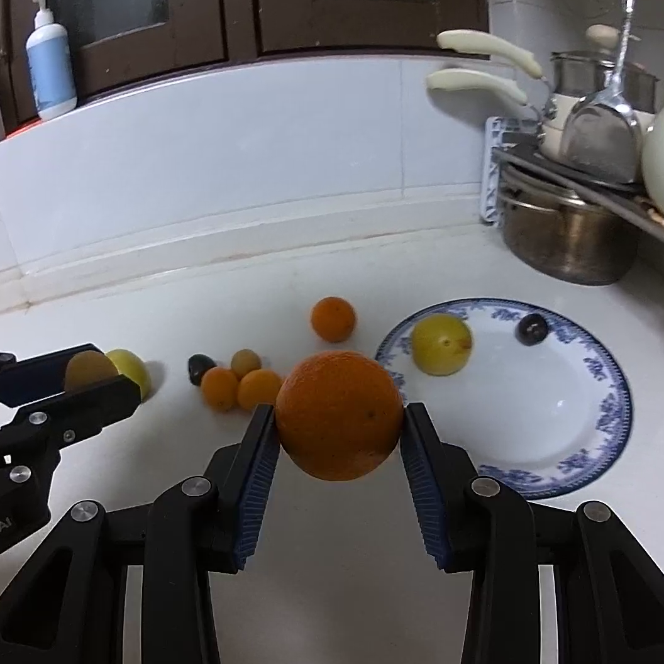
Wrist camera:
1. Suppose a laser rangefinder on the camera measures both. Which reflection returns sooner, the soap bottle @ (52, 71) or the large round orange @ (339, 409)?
The large round orange.
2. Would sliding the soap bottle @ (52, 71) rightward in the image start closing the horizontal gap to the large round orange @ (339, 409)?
Yes.
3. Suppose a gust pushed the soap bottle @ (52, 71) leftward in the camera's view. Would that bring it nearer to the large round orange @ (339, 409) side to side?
No.
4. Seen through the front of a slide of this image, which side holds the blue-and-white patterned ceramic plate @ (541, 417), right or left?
Right.
